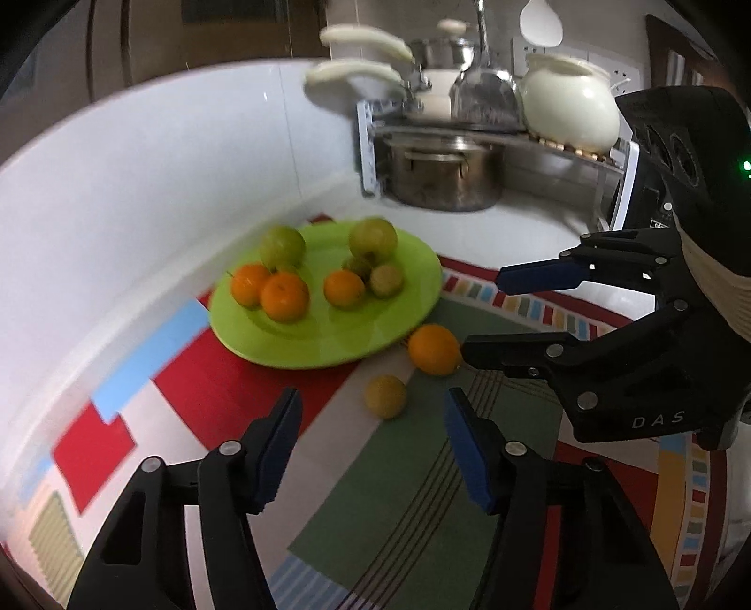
How wide does the brownish-green fruit at x=387, y=278 measure? Tell me briefly.
The width of the brownish-green fruit at x=387, y=278 is 2.9 centimeters.
What depth would a depth sensor at the camera report for the green plate at x=329, y=335? Use a full sentence.
Along the camera's viewing axis, the green plate at x=329, y=335 is 22.0 centimeters out.
I need to know which is nearer the camera, the steel pot at x=449, y=174 or the brownish-green fruit at x=387, y=278. Use a full sentence.
Between the steel pot at x=449, y=174 and the brownish-green fruit at x=387, y=278, the lens is nearest to the brownish-green fruit.
